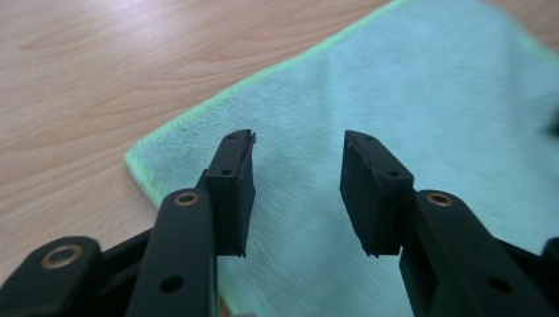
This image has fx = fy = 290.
Query: The cloth located at (410, 86) — depth? Answer in a sentence.
Result: It's about 16.0 centimeters away.
Query: Tell me the distance between point (235, 145) and point (521, 205). Tell me briefly.
Result: Roughly 14.0 centimeters.
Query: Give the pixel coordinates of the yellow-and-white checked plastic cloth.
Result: This image doesn't seem to have a yellow-and-white checked plastic cloth in it.
